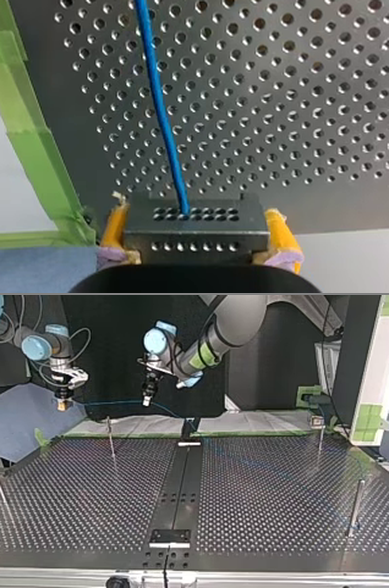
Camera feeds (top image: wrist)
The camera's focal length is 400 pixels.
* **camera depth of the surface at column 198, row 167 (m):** 0.38
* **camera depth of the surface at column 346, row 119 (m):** 0.34
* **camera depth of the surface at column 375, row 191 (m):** 0.38
